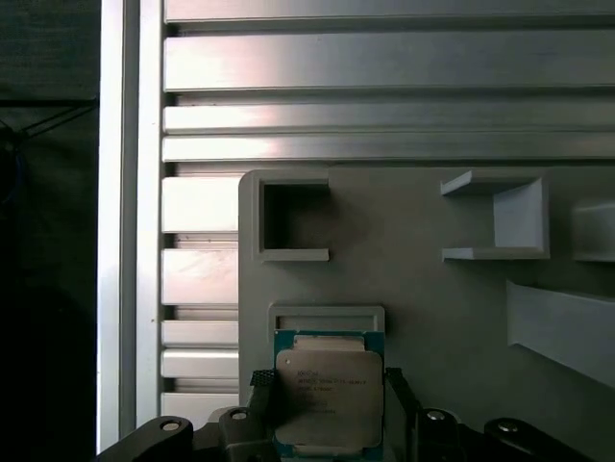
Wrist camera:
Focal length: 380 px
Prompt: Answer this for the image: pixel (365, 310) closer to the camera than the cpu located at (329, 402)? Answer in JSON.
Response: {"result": false}

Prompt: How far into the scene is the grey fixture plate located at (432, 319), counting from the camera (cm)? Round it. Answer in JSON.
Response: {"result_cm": 20}

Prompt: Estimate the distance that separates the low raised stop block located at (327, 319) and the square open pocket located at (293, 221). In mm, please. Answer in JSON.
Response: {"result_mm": 53}

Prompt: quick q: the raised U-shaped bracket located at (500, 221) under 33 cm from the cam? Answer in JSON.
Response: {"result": true}

